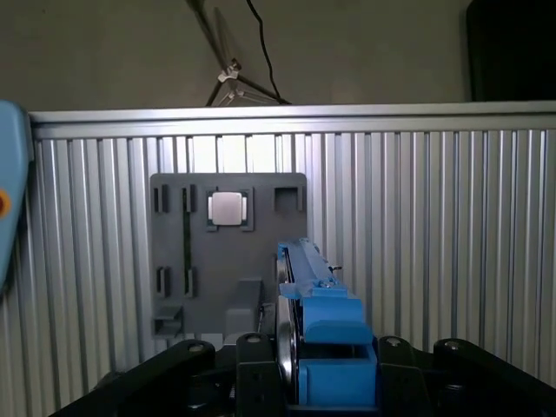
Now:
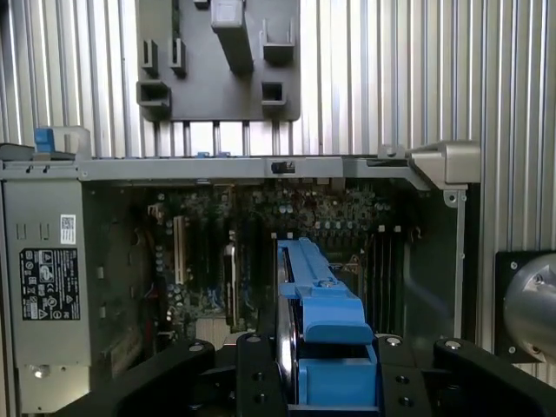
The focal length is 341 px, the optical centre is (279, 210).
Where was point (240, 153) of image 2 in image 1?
hidden
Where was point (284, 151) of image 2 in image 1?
hidden
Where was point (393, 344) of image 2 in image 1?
on the gripper
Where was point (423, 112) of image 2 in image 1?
[424, 322]
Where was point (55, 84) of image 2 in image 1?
[70, 298]
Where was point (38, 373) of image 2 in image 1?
out of view
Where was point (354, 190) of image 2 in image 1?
hidden
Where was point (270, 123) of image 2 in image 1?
hidden
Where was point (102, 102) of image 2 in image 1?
[116, 314]
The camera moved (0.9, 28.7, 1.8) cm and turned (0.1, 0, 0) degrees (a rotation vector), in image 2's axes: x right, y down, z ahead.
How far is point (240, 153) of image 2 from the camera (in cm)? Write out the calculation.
Same point in image 1: hidden, so can't triangulate
Depth by eye ~ 45.1 cm
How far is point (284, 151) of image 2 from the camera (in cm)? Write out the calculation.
Same point in image 1: hidden, so can't triangulate
Depth by eye ~ 45.2 cm
